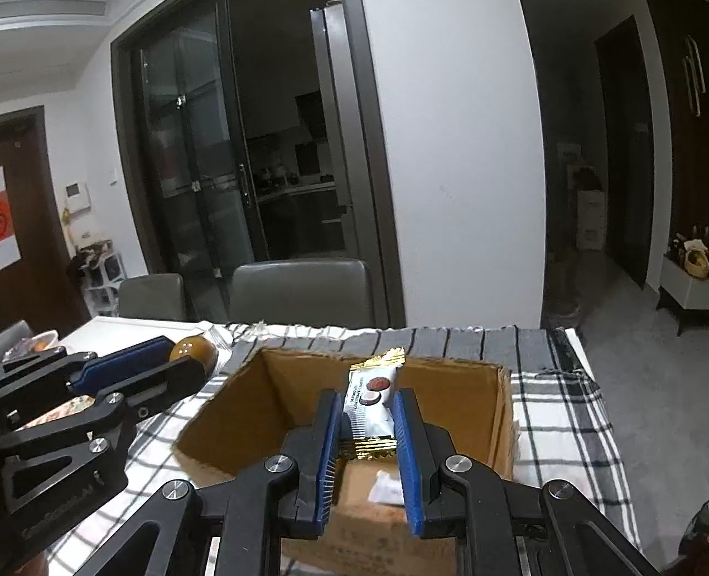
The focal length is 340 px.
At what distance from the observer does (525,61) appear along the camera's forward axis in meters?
0.92

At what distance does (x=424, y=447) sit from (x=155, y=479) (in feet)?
1.45

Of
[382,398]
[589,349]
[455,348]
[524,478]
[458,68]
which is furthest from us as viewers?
[589,349]

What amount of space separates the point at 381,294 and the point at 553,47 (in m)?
3.14

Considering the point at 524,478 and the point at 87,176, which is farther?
the point at 87,176

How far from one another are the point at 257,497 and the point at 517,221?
1.32 m

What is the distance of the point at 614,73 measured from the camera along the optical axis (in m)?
1.82

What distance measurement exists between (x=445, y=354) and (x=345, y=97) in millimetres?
1243

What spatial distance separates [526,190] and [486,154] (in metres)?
0.20

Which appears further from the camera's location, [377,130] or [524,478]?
[377,130]

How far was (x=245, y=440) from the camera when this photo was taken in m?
0.29

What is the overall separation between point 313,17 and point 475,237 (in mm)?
1312

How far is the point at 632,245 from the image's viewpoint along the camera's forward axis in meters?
2.12

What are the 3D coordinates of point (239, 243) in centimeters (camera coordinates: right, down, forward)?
(-61.3, -24.0, 175.7)

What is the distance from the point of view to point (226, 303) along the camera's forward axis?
1.96 m

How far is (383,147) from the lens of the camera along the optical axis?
4.027ft

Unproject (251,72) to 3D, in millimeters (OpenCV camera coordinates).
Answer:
(-1162, -2422, 3184)

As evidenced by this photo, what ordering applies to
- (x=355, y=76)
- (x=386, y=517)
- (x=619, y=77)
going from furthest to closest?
(x=619, y=77) → (x=355, y=76) → (x=386, y=517)

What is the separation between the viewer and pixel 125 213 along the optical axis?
1.77m

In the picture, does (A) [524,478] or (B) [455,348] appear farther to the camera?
(B) [455,348]

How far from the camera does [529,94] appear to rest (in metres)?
0.97

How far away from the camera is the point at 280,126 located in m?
3.43

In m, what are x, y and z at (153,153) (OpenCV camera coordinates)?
(-1.200, -0.814, 1.683)
